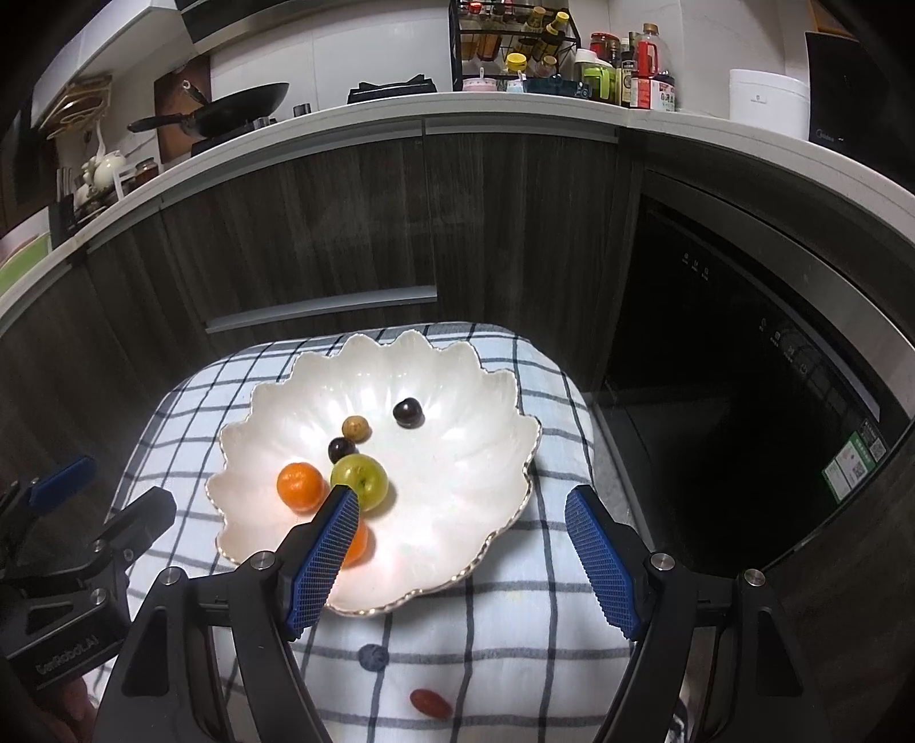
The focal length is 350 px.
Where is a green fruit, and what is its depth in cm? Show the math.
Position in the image: (360, 473)
Opposite edges: (338, 460), (384, 498)
Size in the image = sqrt((384 - 338)^2 + (498 - 460)^2) = 60 px
Actual size ≈ 4.7 cm
Distance from the camera = focal length * actual size / size in the image = 350 * 4.7 / 60 = 27.4 cm
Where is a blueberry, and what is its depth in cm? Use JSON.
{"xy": [373, 656], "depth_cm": 18.8}
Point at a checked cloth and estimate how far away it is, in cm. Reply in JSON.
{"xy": [519, 646], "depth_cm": 19.8}
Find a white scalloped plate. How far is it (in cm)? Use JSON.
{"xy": [458, 475], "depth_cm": 30.9}
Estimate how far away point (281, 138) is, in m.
0.429
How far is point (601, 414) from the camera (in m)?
0.878
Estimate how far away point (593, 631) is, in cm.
19.8
